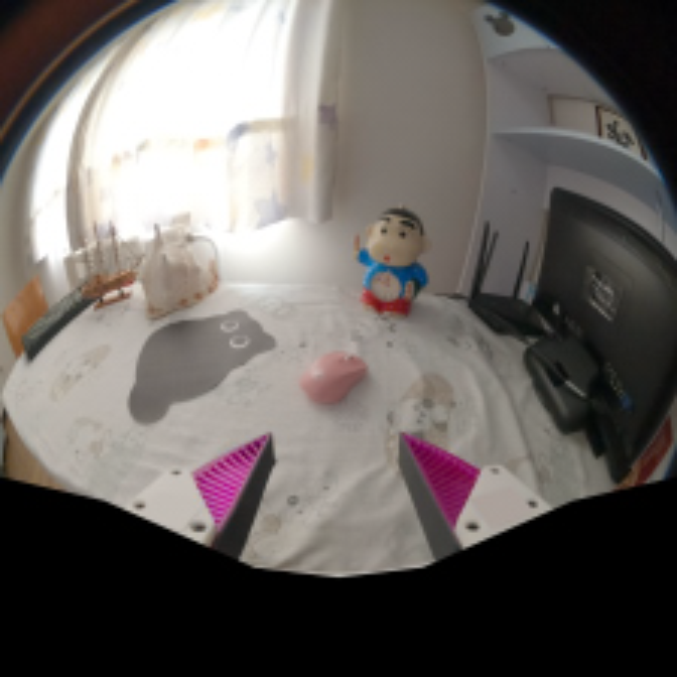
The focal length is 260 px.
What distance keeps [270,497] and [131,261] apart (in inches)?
26.43

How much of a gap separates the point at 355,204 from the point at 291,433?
0.703 metres

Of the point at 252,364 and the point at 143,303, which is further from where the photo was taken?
the point at 143,303

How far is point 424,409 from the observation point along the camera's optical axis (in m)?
0.360

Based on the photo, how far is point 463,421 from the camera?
34.2 cm

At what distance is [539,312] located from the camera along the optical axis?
0.514m

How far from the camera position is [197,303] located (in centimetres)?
54.5

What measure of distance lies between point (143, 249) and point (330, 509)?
0.960 m

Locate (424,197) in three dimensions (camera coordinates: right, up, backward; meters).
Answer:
(0.270, 0.438, -0.718)

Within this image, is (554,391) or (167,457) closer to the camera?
(167,457)

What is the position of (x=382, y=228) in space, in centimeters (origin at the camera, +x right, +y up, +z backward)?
(8.3, 20.7, -46.9)

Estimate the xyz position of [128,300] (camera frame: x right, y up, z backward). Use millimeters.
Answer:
(-560, 97, -529)

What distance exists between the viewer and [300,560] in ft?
0.597

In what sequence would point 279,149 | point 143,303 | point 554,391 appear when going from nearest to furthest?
point 554,391
point 143,303
point 279,149

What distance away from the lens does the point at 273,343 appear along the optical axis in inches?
17.94

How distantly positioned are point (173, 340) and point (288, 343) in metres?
0.226

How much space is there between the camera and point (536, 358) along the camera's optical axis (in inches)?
15.92

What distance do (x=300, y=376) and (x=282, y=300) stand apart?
24.4cm

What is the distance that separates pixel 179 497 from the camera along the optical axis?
73 millimetres

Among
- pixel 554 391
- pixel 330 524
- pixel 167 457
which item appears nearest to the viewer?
pixel 330 524

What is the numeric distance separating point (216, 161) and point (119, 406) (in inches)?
26.38

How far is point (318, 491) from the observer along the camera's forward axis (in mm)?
252

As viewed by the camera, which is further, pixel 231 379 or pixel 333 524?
pixel 231 379
